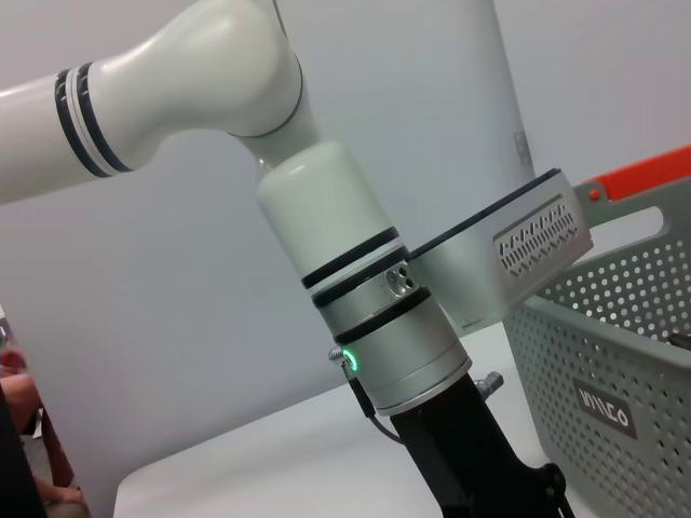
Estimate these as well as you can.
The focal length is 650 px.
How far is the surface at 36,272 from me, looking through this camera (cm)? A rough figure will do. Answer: approx. 77cm
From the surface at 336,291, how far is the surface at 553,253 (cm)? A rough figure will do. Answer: approx. 13cm
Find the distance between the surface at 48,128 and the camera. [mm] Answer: approx. 365mm
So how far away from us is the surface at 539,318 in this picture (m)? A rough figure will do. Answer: approx. 0.40m
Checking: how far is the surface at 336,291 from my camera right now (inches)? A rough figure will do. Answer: approx. 14in
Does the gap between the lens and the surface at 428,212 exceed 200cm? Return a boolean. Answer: false
